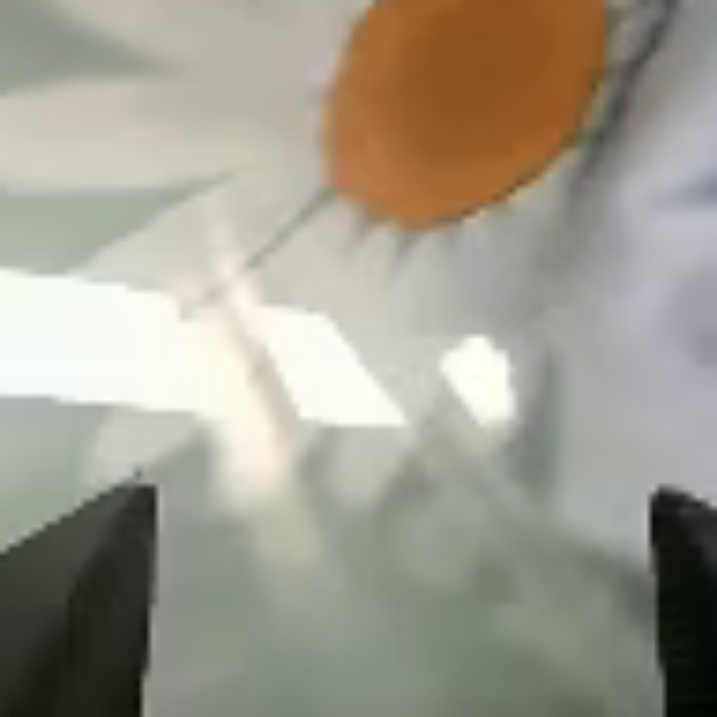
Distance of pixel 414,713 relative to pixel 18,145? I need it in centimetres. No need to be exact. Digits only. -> 13
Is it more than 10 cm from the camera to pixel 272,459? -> yes
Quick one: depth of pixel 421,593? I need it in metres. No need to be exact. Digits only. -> 0.27
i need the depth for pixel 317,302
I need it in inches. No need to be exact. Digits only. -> 9
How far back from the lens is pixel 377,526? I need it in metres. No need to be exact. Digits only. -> 0.25
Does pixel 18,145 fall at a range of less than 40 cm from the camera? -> yes
